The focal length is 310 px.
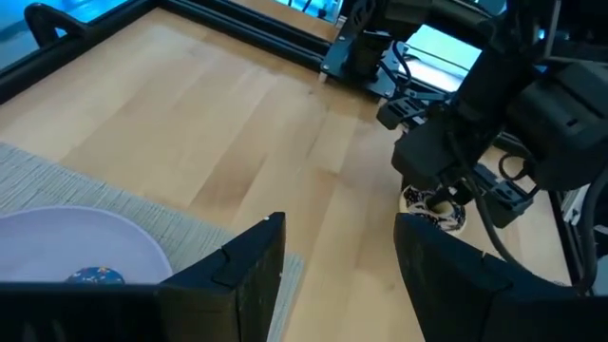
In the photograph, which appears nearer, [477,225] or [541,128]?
[541,128]

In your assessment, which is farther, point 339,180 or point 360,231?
point 339,180

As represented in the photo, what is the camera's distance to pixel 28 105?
347 millimetres

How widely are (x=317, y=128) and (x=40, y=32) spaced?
387 mm

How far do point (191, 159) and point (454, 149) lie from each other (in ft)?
0.932

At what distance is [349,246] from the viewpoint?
346mm

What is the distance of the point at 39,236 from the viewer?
26.2 centimetres

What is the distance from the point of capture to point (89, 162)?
0.325 meters

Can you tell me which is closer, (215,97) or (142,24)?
(215,97)

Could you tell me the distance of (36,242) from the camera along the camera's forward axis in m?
0.260

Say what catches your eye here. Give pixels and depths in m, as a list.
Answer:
- lilac plate (57, 238): 0.266 m

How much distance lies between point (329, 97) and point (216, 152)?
8.46 inches

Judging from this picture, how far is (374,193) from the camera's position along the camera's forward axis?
40.2 centimetres

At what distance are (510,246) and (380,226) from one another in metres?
0.190

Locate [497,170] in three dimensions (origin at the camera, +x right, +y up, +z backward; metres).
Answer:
(0.308, 0.006, -0.494)

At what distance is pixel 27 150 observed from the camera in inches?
12.40

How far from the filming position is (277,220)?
0.097 m

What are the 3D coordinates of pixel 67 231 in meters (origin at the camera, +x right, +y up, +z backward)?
(-0.212, -0.050, -0.270)
